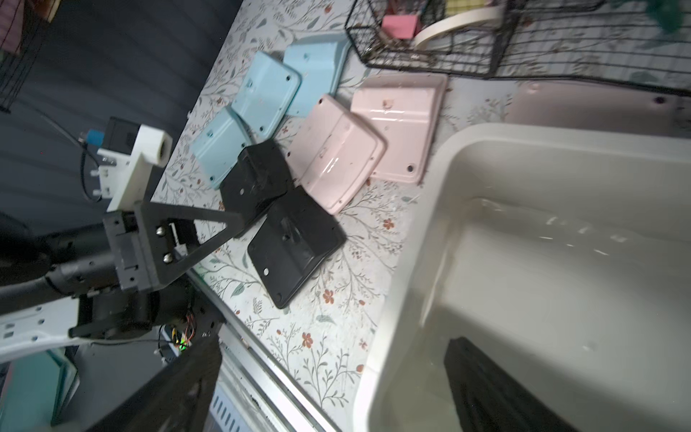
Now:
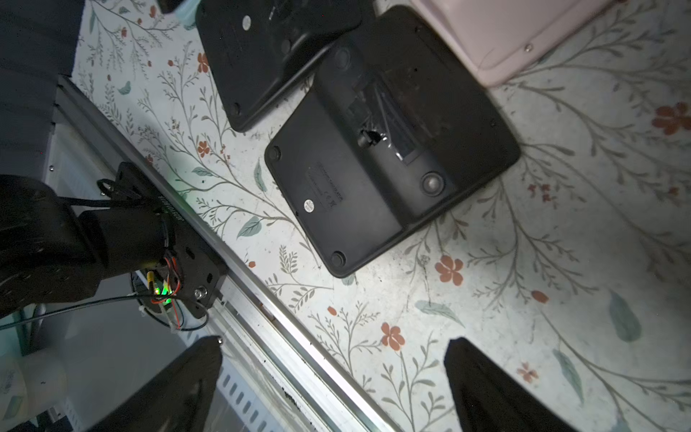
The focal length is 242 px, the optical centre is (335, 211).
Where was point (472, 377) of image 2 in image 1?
on the gripper
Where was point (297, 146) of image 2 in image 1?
[261, 243]
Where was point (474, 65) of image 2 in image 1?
[325, 207]
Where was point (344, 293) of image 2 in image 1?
[284, 319]
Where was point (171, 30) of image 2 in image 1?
[206, 190]
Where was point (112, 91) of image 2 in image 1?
hidden
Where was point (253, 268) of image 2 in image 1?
[238, 314]
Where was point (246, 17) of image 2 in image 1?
[242, 189]
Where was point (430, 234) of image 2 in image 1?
[319, 279]
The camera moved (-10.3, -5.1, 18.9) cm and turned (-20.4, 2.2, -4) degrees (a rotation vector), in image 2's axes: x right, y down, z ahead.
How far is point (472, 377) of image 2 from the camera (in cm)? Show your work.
Match in image 1: it moves with the camera, so can't triangulate
Depth ≈ 7.8 cm
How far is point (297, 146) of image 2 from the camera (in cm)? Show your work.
Match in image 1: (261, 243)
Lens distortion: small
Without the rotation = (261, 243) rotated by (20.4, -2.2, 4) degrees = (250, 150)
Shift in x = 250 - 297 = -47 px
Pixels from centre = 250 - 335 = -85 px
Depth = (focal length × move right - pixels from centre × move ahead) / shift = (242 × (-10.3) - (-85) × 18.9) / (-47) = (-2492.6 - (-1606.5)) / (-47) = -886.1 / (-47) = 18.9 cm
